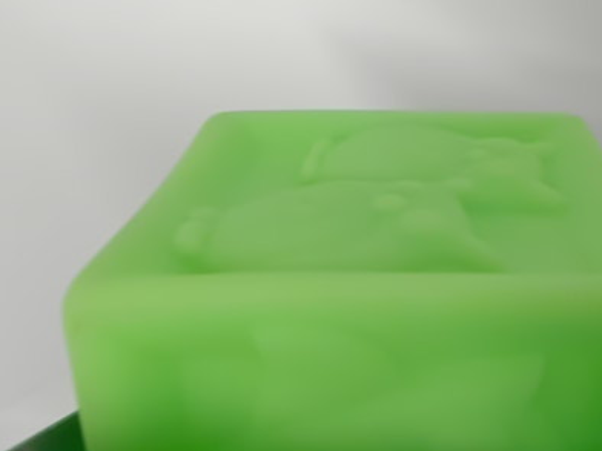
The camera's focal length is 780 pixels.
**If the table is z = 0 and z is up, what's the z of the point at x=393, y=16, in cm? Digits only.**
0.0

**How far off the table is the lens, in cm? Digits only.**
17.1

